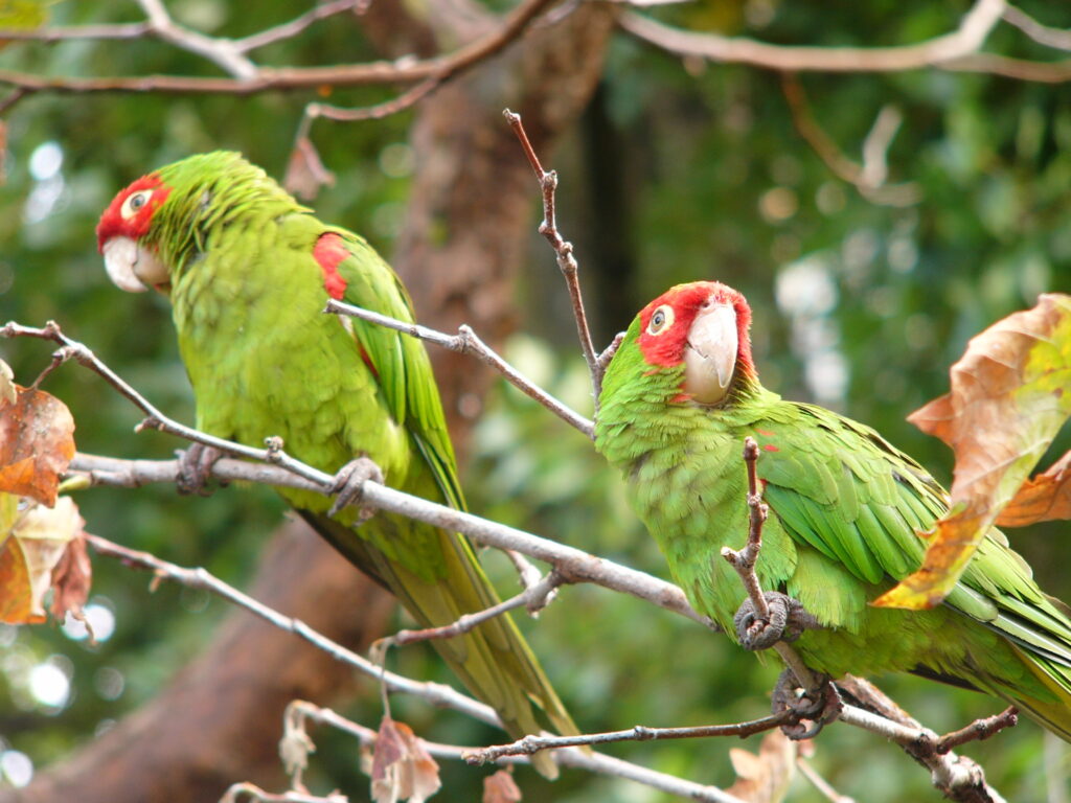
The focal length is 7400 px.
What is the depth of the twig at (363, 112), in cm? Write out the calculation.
Edge pixels: (304, 115), (438, 88)
Actual span: about 5.6 cm
Apparent span = sqrt((438 - 304)^2 + (115 - 88)^2) = 137 px
Distance = focal length * actual span / apparent span = 7400 * 5.6 / 137 = 302.5 cm
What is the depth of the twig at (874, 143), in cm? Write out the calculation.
Edge pixels: (780, 76), (919, 198)
Actual span: about 8.8 cm
Apparent span = sqrt((919 - 780)^2 + (198 - 76)^2) = 185 px
Distance = focal length * actual span / apparent span = 7400 * 8.8 / 185 = 352.0 cm
